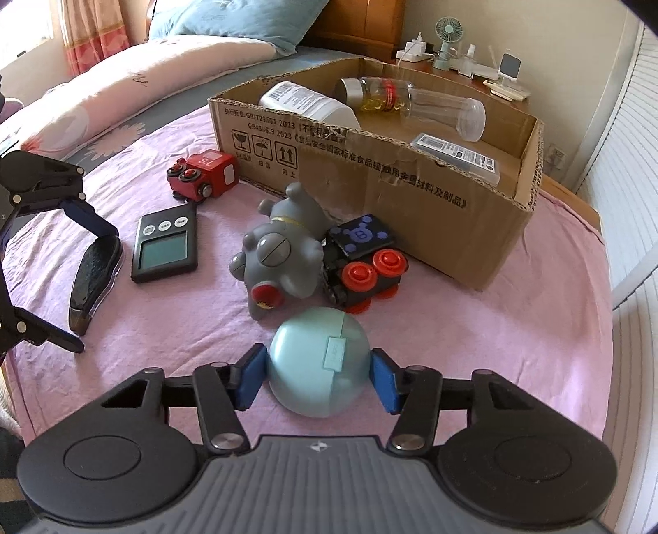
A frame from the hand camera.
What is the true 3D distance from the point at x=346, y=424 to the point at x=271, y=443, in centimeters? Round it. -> 10 cm
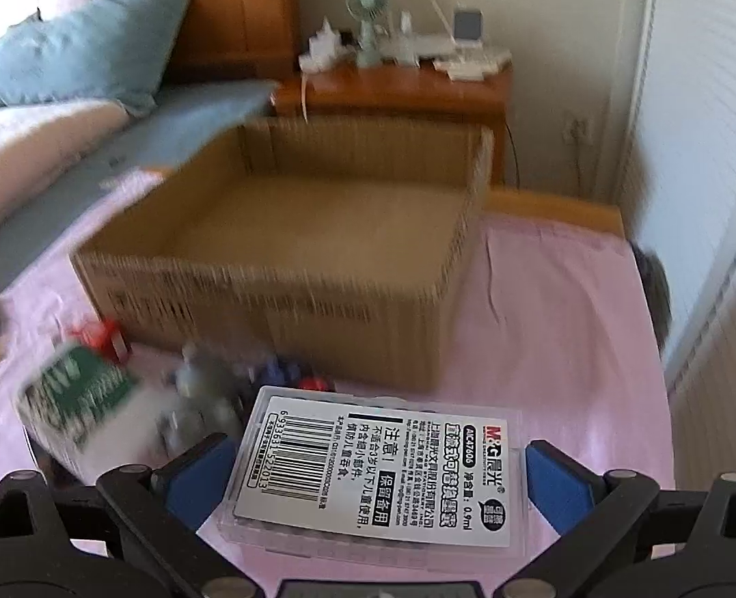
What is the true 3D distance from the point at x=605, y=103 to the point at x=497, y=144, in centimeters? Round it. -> 48 cm
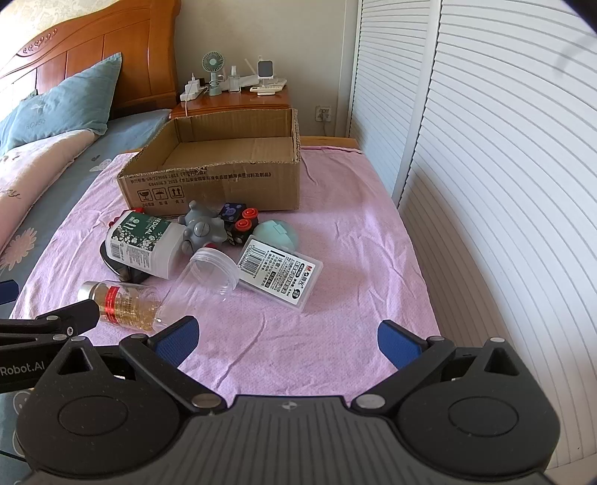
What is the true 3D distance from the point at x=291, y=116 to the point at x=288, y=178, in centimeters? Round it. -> 24 cm
